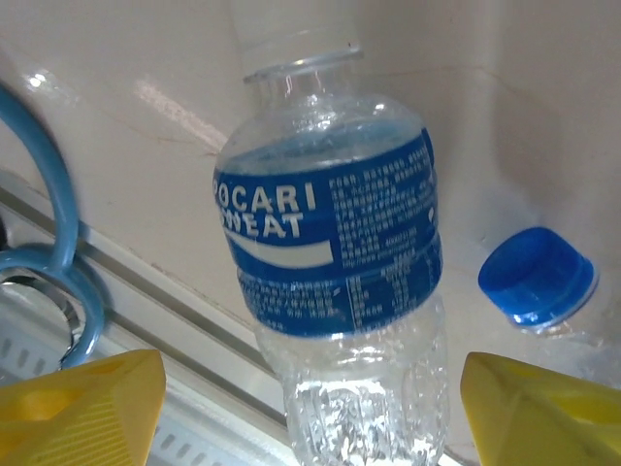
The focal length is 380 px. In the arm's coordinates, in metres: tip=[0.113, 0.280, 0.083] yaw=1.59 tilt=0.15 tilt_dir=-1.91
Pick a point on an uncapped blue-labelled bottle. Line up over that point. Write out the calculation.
Uncapped blue-labelled bottle: pixel (330, 262)
Going straight down, the gripper lands at: (318, 344)
Gap right in the picture ≈ 0.002 m
Gap up in the picture ≈ 0.026 m
Picture right, in the arm's axes = (cos(yaw), sin(yaw)) = (cos(1.59), sin(1.59)) = (-0.019, 1.000)
Picture up, in the arm's axes = (-sin(yaw), cos(yaw)) = (-1.000, -0.019)
Move = gap right × picture right + gap up × picture up = 0.002 × (-0.019, 1.000) + 0.026 × (-1.000, -0.019) = (-0.026, 0.002) m
Goal = tip + move = (0.113, 0.280) + (-0.026, 0.002) = (0.087, 0.282) m
Length of the move = √((-0.026)² + 0.002²) = 0.026 m
Already lined up (within 0.02 m)? 0.026 ≥ 0.02, so no
